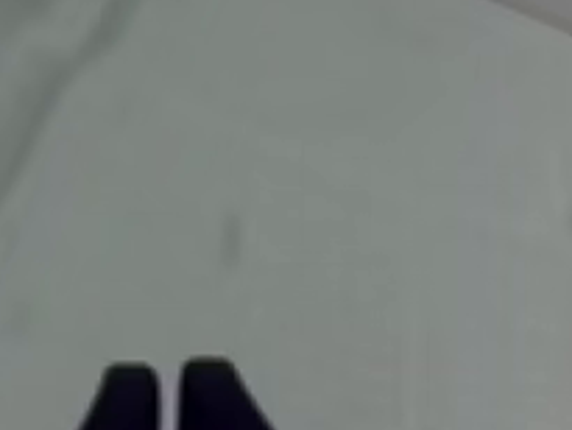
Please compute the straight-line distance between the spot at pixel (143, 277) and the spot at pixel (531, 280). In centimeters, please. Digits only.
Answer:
17
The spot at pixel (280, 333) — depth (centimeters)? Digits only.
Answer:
39
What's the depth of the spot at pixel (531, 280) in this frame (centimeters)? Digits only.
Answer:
46
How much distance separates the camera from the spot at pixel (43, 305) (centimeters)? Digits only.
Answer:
36
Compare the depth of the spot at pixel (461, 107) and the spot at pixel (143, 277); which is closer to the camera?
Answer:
spot at pixel (143, 277)
